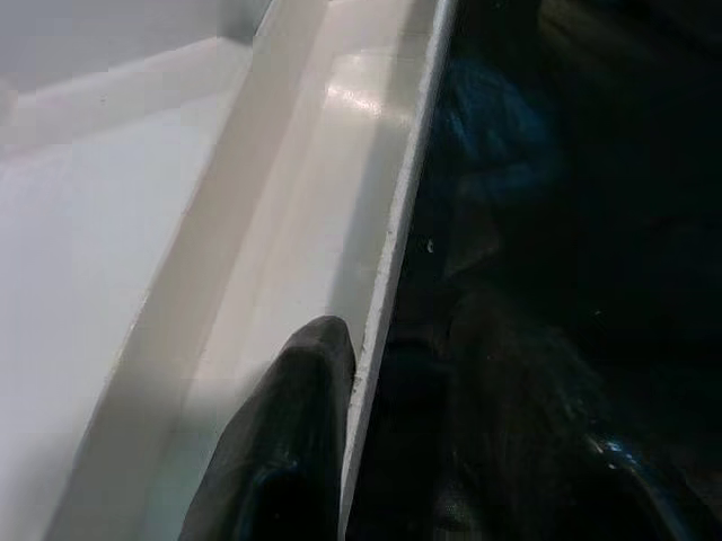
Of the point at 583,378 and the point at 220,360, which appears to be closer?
the point at 583,378

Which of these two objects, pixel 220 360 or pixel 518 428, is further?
pixel 220 360

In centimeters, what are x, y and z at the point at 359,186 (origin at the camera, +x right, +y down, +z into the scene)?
(-0.3, -3.3, 17.9)

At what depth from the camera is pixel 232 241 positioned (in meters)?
0.169

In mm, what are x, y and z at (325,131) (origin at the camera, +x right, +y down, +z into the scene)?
(-17, -58, 192)

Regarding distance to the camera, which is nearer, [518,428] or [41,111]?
[518,428]

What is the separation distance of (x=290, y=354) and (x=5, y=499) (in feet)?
0.467

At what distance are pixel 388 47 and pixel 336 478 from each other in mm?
190

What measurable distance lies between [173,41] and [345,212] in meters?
0.140

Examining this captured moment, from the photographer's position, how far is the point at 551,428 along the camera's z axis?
62 millimetres

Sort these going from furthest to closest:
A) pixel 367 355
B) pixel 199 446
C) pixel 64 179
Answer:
pixel 64 179 > pixel 199 446 > pixel 367 355

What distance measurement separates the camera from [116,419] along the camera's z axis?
123mm

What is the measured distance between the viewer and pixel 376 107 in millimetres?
194

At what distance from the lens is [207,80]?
0.217 meters

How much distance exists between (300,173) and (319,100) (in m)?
0.036

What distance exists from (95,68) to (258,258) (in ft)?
0.528

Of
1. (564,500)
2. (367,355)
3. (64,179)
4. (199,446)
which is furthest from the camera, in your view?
(64,179)

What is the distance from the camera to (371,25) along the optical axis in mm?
211

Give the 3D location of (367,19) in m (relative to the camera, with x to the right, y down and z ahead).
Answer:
(0.001, -0.117, 0.213)

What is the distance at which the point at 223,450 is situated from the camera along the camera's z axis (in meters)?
0.065

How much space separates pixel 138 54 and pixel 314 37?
0.098 metres

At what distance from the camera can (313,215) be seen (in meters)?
0.178

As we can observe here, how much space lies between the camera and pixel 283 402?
6.6 centimetres
